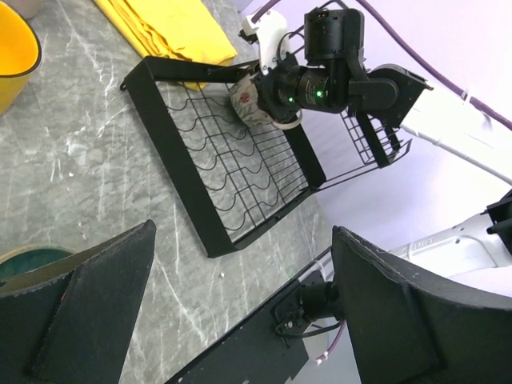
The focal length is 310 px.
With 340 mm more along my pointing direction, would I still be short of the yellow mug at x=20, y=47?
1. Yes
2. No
2. No
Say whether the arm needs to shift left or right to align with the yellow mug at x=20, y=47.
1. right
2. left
2. left
